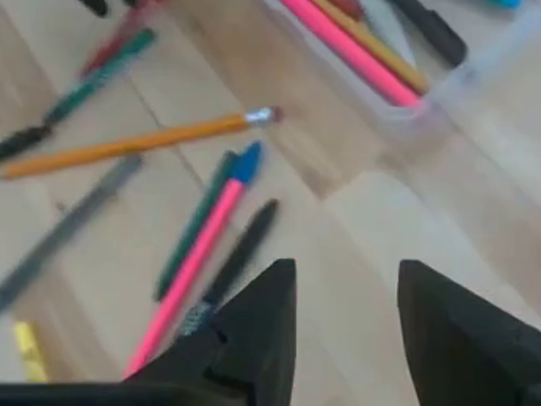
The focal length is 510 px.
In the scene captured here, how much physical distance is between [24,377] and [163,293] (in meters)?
0.092

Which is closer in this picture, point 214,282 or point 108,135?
point 214,282

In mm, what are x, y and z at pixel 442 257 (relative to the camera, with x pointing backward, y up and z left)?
(-242, -26, -83)

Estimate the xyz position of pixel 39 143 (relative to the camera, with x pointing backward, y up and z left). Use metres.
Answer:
(-0.324, 0.037, 0.143)

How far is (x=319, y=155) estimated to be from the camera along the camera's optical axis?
27.2 centimetres

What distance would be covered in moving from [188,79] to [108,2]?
88 millimetres

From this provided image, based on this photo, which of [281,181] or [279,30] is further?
[279,30]

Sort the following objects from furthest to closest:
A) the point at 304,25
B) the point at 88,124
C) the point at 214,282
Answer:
1. the point at 88,124
2. the point at 304,25
3. the point at 214,282

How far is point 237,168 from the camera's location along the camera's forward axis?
0.274 m

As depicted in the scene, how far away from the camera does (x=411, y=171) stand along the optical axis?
257mm

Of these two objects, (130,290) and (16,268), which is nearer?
(130,290)

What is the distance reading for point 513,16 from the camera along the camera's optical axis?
0.859 ft

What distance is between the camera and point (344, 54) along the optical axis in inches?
10.85

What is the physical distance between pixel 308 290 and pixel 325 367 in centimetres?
3.7

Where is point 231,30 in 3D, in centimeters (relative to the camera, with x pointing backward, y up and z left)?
(-30.7, 10.4, 2.3)

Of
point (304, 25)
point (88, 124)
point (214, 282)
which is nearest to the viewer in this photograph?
point (214, 282)

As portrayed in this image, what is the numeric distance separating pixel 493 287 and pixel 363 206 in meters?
0.073

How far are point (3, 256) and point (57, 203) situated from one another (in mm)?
44

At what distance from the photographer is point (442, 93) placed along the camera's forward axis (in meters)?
0.262

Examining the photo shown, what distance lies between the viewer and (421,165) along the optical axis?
25.6 centimetres

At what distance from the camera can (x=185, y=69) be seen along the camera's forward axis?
1.013ft

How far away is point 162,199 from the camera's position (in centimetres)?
29.1

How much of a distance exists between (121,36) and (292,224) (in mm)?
169
